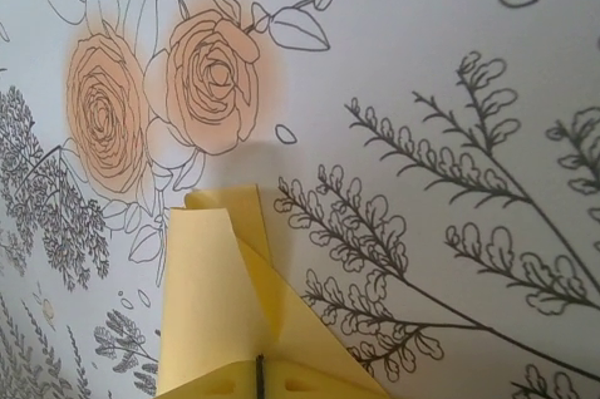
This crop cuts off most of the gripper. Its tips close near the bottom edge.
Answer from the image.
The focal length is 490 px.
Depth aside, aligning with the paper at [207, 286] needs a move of 10 mm to the left and 19 mm up.
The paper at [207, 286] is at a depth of 90 mm.
